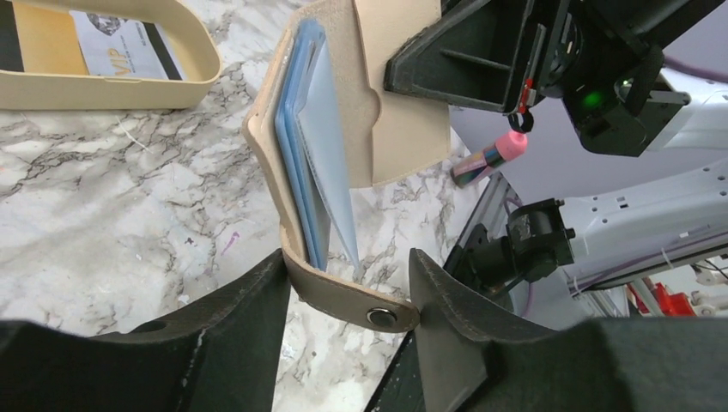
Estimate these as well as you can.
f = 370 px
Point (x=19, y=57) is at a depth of 26.1 centimeters.
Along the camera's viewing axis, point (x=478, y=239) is 60.8 centimeters out.
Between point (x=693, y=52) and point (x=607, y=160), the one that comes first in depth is point (x=693, y=52).
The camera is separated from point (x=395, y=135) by 20.5 centimeters.
